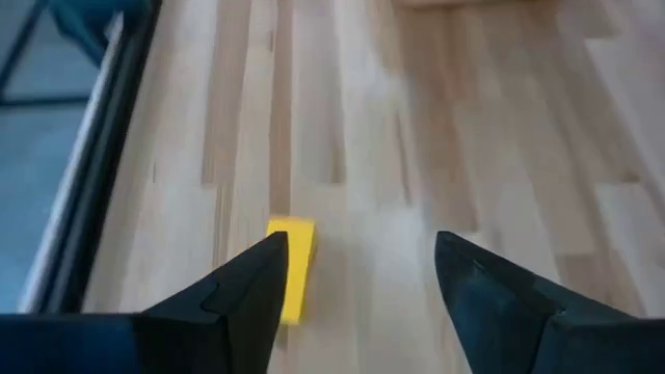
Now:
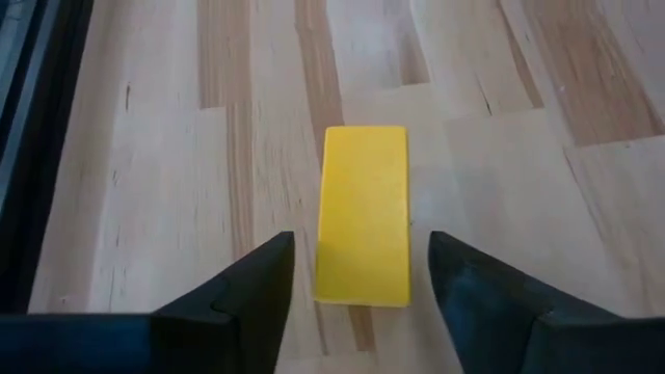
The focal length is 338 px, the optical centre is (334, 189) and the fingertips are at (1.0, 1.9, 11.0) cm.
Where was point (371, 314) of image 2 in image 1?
[287, 330]
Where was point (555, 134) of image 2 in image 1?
[415, 227]
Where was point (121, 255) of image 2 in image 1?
[142, 288]
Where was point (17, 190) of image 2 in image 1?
[84, 233]
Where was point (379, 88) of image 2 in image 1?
[316, 183]
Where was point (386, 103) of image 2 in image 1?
[318, 195]
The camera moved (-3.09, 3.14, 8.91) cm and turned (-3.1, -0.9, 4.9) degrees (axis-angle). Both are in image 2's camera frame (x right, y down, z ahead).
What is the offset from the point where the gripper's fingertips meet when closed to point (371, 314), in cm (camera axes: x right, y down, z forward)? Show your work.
Same point in image 1: (287, 330)
Lens distortion: small
Corrected for the turn = (287, 330) rotated by (3.1, 0.9, -4.9) degrees = (304, 312)
Disparity in x = 304 - 371 = -67 px
Pixels from centre = 304 - 334 = -30 px
Depth = (focal length * move right - pixels from centre * move ahead) / disparity = (338 * (-3.09) - (-30) * 8.91) / (-67) = (-1044.42 - (-267.3)) / (-67) = -777.12 / (-67) = 11.6 cm
Right of the camera = (x - centre x) * depth / focal length = (371 - 334) * 11.6 / 338 = 1.3 cm
Down from the camera = (y - centre y) * depth / focal length = (314 - 189) * 11.6 / 338 = 4.3 cm
Offset = (right, down, depth) - fingertips = (1.3, 4.3, 11.6) - (1.0, 1.9, 11.0) = (0.3, 2.4, 0.6) cm
Would closing now pinch that exact spot? no
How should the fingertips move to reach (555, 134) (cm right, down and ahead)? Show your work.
Same point in image 1: (415, 227)
Lens distortion: small
Corrected for the turn = (415, 227) rotated by (3.1, 0.9, -4.9) degrees = (422, 201)
Disparity in x = 422 - 555 = -133 px
Pixels from centre = 422 - 334 = 88 px
Depth = (focal length * move right - pixels from centre * move ahead) / disparity = (338 * (-3.09) - 88 * 8.91) / (-133) = (-1044.42 - 784.08) / (-133) = -1828.5 / (-133) = 13.7 cm
Right of the camera ~ 9.1 cm
Down from the camera ~ -2.3 cm
Offset = (right, down, depth) - fingertips = (9.1, -2.3, 13.7) - (1.0, 1.9, 11.0) = (8.1, -4.2, 2.7) cm
Would closing now pinch that exact spot? no
